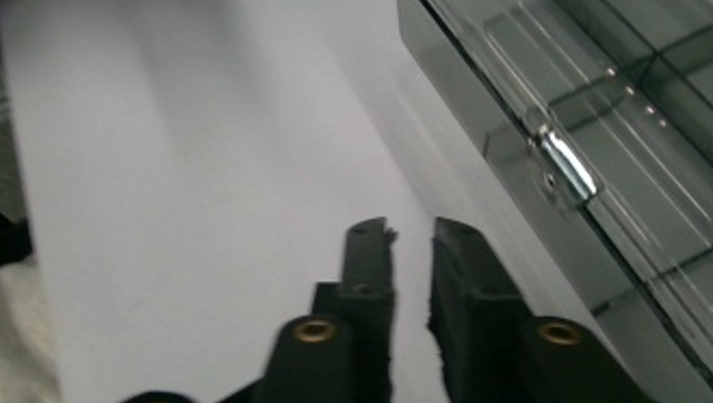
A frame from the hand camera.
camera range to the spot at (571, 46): 18.4 cm
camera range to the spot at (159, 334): 15.9 cm
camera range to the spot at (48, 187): 19.3 cm
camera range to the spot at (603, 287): 12.4 cm
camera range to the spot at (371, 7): 21.1 cm
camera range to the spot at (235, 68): 20.7 cm
